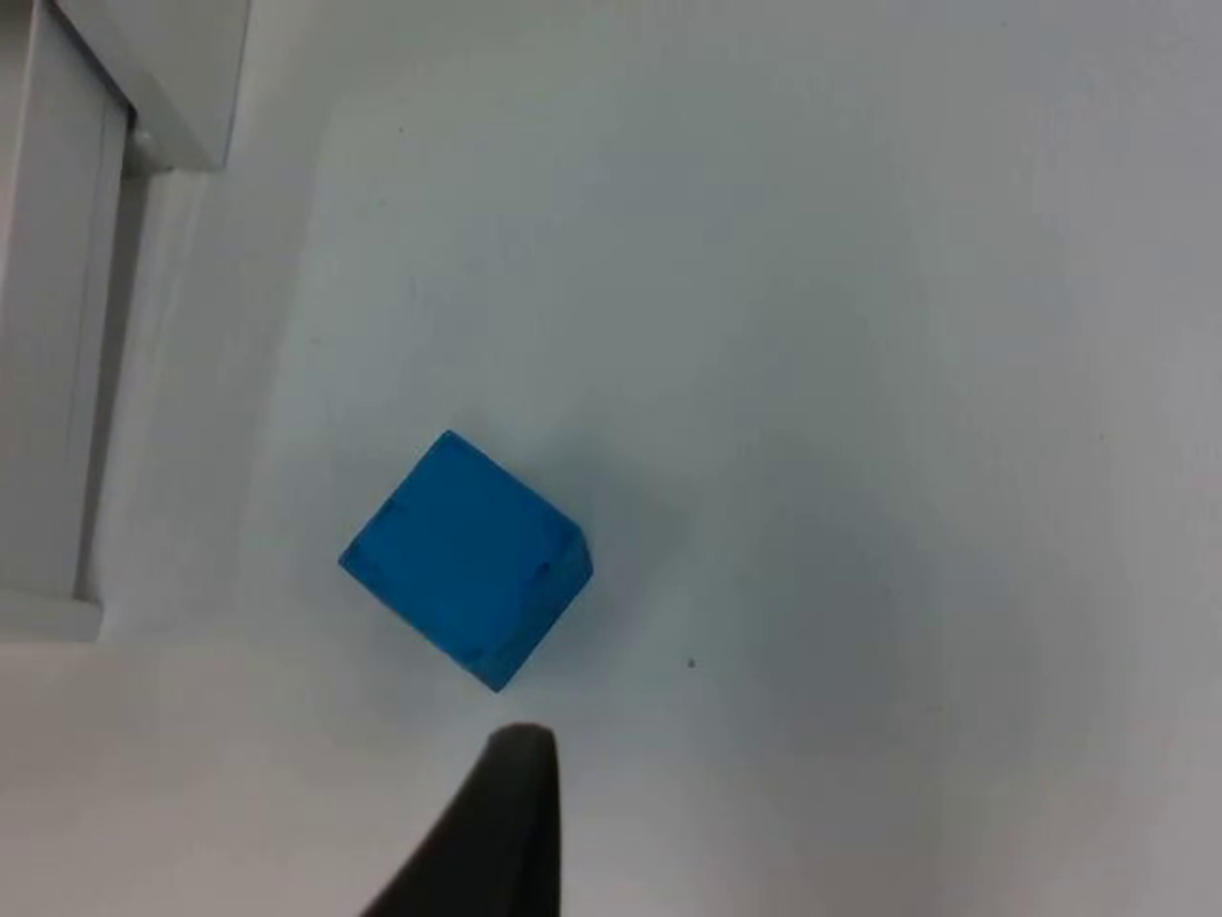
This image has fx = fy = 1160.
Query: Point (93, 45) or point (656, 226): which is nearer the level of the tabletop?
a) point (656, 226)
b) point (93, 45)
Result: a
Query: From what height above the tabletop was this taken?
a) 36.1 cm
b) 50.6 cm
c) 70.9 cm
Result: a
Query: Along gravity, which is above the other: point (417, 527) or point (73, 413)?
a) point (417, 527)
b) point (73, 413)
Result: a
